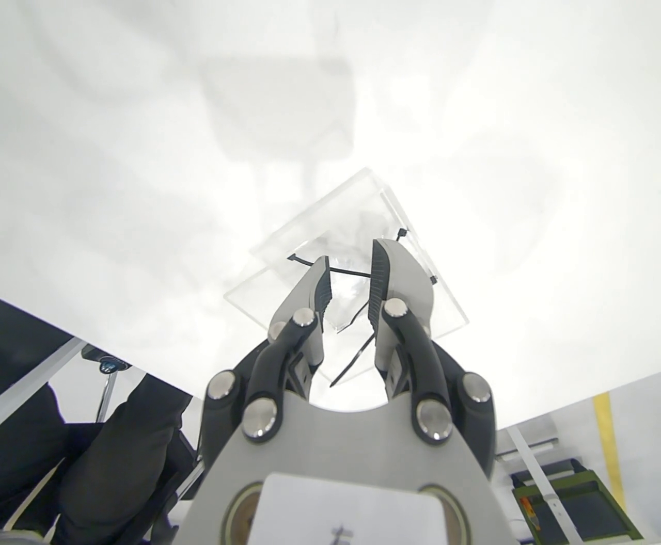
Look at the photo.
(1) Seen from the camera, which is farther off, the point at column 334, row 245 or the point at column 395, row 37?
Solution: the point at column 334, row 245
(2) So how far away from us is the point at column 517, row 309 in this picture? (in metres)
Solution: 0.181 meters
(3) What's the camera's distance to the point at column 267, row 220? (in metres)
Solution: 0.137 meters
(4) Estimate the distance between the camera and the point at column 381, row 230. (in metres)
Solution: 0.143 meters
